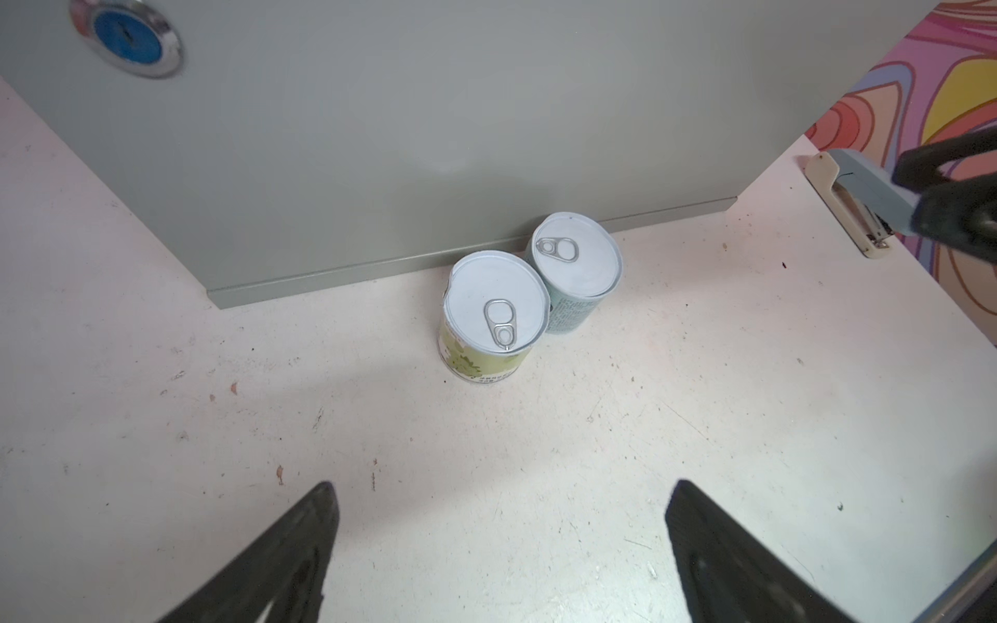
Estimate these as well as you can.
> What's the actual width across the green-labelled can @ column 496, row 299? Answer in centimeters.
approx. 7.0 cm
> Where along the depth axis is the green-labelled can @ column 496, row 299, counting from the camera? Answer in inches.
approx. 9.3 in
